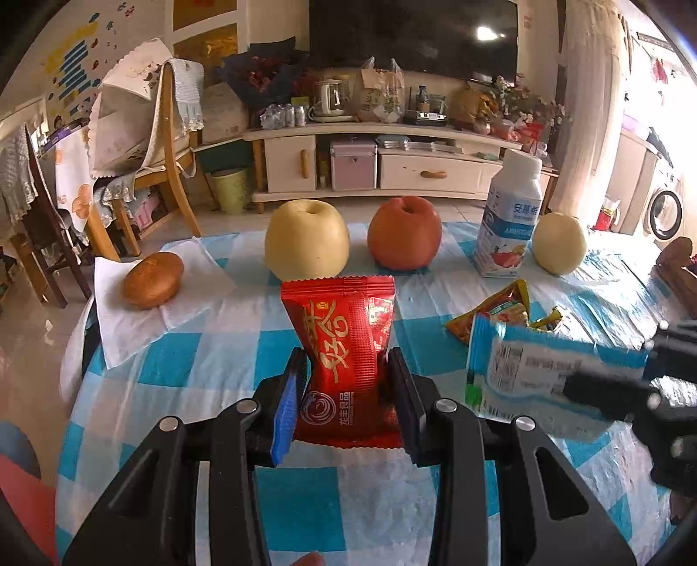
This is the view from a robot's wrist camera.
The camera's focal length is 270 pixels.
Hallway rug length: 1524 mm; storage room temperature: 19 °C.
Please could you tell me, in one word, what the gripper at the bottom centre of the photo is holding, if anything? Packet
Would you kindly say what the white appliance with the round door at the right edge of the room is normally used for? Washing clothes
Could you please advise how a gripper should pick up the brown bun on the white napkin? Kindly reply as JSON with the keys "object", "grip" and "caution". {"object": "brown bun", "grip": "close gently on opposite sides", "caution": "avoid squashing it or dragging the napkin along"}
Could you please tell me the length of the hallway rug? 1524 mm
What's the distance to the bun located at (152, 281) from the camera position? Approximately 21.6 cm
